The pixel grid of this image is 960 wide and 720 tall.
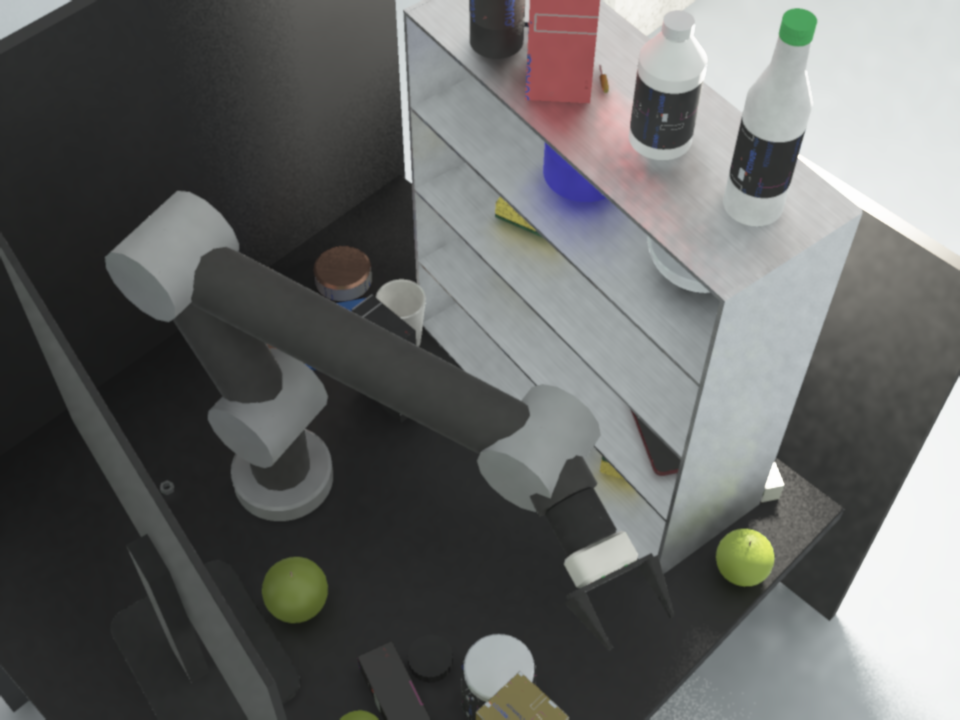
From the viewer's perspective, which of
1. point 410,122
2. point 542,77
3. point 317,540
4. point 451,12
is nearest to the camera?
point 542,77

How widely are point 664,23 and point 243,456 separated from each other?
77.0cm

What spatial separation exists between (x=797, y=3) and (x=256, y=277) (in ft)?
7.48

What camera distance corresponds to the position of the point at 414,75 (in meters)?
1.57

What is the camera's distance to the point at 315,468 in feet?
5.82

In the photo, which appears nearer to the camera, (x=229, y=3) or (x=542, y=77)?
(x=542, y=77)

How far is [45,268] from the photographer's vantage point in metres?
1.67

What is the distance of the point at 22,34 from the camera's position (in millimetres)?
1445

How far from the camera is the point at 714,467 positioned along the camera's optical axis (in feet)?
5.12

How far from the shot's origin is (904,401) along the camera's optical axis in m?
1.85

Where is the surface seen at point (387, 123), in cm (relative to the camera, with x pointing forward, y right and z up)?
(202.9, -14.2, 36.2)

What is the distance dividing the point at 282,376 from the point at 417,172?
315 millimetres

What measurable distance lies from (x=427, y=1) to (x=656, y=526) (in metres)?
0.74

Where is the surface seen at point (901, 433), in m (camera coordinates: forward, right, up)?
(1.896, 0.603, -0.105)

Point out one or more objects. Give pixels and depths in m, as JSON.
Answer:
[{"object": "bottle", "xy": [772, 127], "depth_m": 1.198}, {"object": "jar", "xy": [492, 669], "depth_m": 1.531}]

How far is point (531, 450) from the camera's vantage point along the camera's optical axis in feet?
4.92

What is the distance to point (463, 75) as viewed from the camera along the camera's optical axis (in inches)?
64.07

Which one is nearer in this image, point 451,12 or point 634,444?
point 451,12
